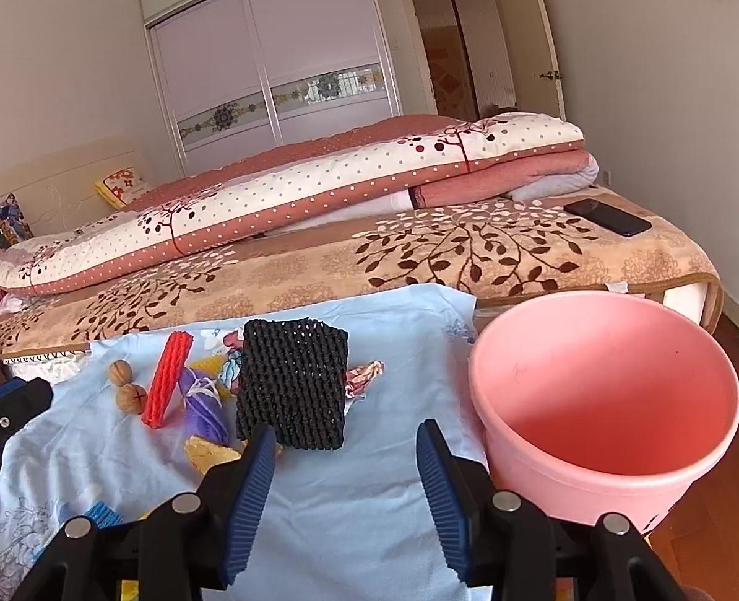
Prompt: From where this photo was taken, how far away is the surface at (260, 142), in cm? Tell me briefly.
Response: Depth: 258.0 centimeters.

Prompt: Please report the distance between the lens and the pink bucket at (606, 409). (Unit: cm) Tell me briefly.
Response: Looks like 34.2 centimeters.

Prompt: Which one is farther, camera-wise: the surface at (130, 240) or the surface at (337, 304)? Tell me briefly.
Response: the surface at (130, 240)

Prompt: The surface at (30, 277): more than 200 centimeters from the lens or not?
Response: Nope.

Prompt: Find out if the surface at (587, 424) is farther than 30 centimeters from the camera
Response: Yep.

